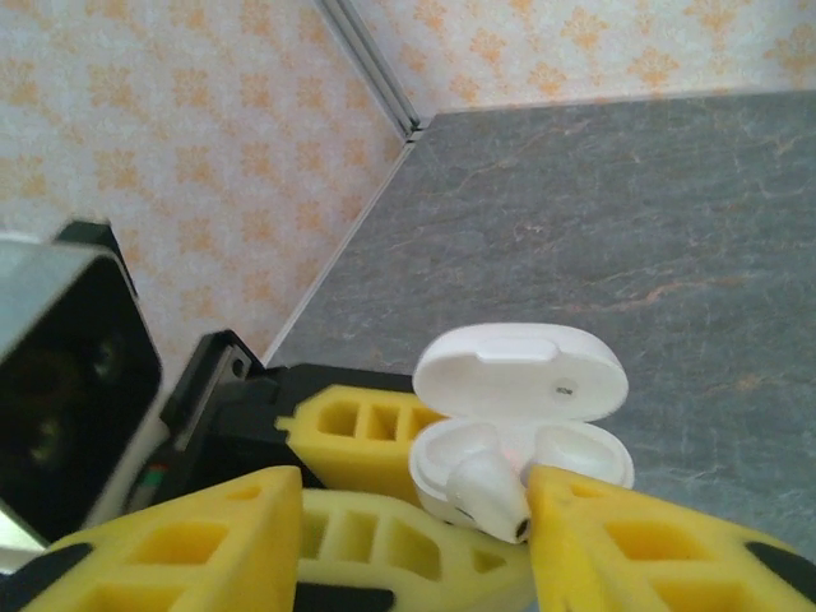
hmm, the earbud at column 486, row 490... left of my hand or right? right
